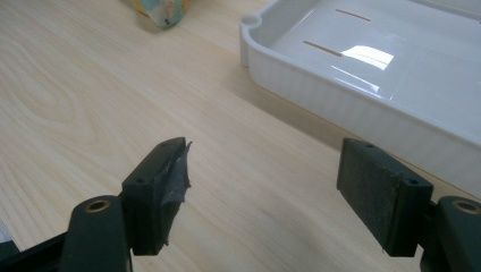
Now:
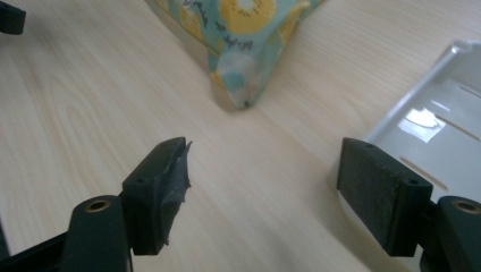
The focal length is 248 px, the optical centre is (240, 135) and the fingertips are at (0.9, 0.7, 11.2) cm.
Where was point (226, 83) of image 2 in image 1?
[143, 3]
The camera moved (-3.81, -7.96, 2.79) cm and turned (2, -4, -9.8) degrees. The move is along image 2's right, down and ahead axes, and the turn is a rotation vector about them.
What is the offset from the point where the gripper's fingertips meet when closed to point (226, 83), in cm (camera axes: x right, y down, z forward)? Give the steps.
Same point in image 1: (143, 3)
Lens distortion: small
With the camera's turn undone = (143, 3) rotated by (-2, 4, 9.8) degrees = (186, 4)
Shift in y = 4 − 83 = -79 px
Pixels from centre = 4 − 135 = -131 px
Depth = (focal length × move down − pixels from centre × move ahead) / shift = (248 × (-7.96) − (-131) × 2.79) / (-79) = (-1974.08 − (-365.49)) / (-79) = -1608.59 / (-79) = 20.4 cm
Right of the camera = (x − centre x) × depth / focal length = (226 − 240) × 20.4 / 248 = -1.2 cm
Down from the camera = (y − centre y) × depth / focal length = (83 − 135) × 20.4 / 248 = -4.3 cm
From the fingertips = (right, down, depth) − fingertips = (-1.2, -4.3, 20.4) − (0.9, 0.7, 11.2) = (-2.1, -5.0, 9.2) cm
Would closing now pinch that exact spot? no
